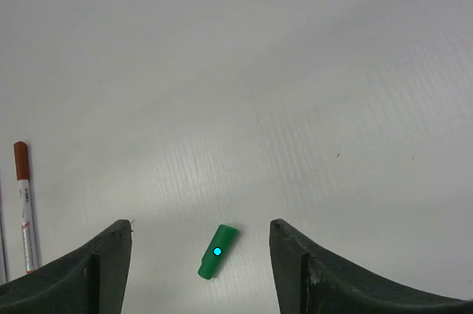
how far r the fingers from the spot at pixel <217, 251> 9.7cm.
